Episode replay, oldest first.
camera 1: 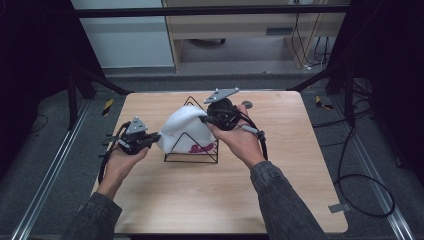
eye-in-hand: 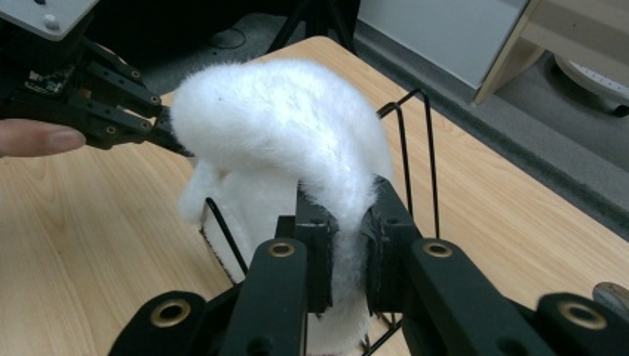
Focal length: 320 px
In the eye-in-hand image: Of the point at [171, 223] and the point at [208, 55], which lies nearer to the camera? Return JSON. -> {"value": "point at [171, 223]"}
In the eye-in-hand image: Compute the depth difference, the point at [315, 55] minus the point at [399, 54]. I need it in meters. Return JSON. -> {"value_m": -1.03}
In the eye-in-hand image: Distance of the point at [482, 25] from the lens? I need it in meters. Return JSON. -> {"value_m": 1.22}
